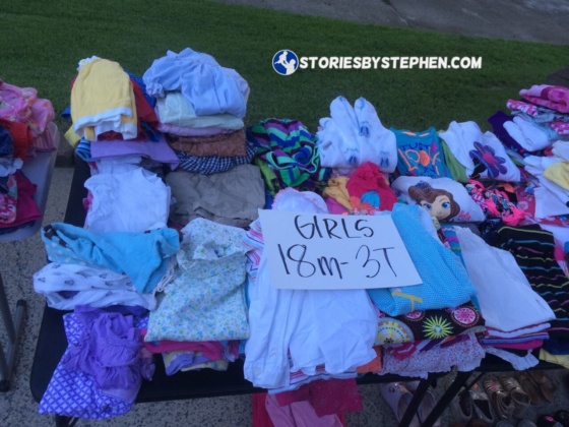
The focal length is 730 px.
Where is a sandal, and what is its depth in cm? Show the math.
Position in the image: (499, 398)
Opposite edges: (487, 377), (509, 417)
Apparent span = sqrt((509 - 487)^2 + (417 - 377)^2) = 46 px
Actual span: about 10.6 cm
Depth = focal length * actual span / apparent span = 730 * 10.6 / 46 = 168.2 cm
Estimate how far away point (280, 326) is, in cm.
119.1
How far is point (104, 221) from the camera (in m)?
1.32
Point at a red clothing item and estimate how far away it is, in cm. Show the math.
Position in the image: (370, 189)
Opposite edges: (356, 170), (384, 209)
Apparent span = sqrt((384 - 356)^2 + (209 - 170)^2) = 48 px
Actual span: about 9.8 cm
Depth = focal length * actual span / apparent span = 730 * 9.8 / 48 = 149.0 cm
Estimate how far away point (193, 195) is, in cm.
143.7
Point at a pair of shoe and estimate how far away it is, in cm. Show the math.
Position in the image: (506, 395)
Opposite edges: (487, 376), (523, 414)
Apparent span = sqrt((523 - 487)^2 + (414 - 376)^2) = 52 px
Actual span: about 12.3 cm
Depth = focal length * actual span / apparent span = 730 * 12.3 / 52 = 172.7 cm
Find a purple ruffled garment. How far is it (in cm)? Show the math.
Position in the image: (100, 364)
Opposite edges: (71, 416), (130, 307)
Apparent span = sqrt((130 - 71)^2 + (416 - 307)^2) = 124 px
Actual span: about 19.9 cm
Depth = focal length * actual span / apparent span = 730 * 19.9 / 124 = 117.2 cm
